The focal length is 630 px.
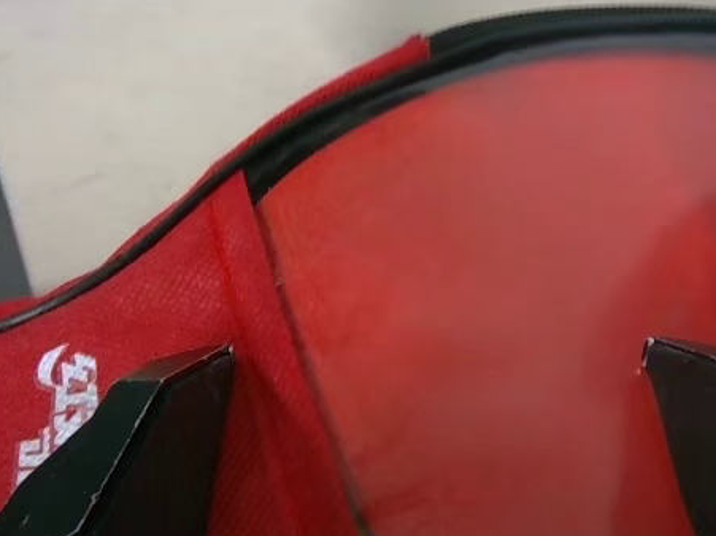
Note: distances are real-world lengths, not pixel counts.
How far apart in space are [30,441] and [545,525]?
81 millimetres

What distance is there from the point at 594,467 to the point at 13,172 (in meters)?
0.14

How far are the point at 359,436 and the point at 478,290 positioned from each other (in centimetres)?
3.3

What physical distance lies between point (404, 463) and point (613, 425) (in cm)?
3.4

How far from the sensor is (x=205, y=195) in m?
0.13

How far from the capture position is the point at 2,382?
0.366 feet

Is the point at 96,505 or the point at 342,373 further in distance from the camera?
the point at 342,373

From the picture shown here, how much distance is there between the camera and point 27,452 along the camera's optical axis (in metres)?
0.10

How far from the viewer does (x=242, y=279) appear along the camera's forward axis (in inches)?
4.43

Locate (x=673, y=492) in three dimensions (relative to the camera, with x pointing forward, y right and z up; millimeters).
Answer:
(93, 49, -35)

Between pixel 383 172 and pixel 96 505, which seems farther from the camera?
pixel 383 172

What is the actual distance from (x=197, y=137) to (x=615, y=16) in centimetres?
10.5

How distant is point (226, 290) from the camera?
114 millimetres

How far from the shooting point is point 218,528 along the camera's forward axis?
91 mm

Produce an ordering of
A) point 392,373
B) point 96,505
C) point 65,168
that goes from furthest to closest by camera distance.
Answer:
point 65,168
point 392,373
point 96,505

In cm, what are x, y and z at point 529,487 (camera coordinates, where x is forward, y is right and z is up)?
(9.5, 2.7, -3.4)

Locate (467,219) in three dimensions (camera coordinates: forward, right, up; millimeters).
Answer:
(117, 20, 9)

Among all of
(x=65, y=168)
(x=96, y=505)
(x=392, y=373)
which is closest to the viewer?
(x=96, y=505)

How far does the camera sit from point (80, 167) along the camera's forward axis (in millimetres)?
146

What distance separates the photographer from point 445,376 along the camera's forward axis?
0.337 feet

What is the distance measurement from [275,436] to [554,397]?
4.6cm

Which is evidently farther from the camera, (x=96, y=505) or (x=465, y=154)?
(x=465, y=154)

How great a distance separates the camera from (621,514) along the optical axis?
0.303ft
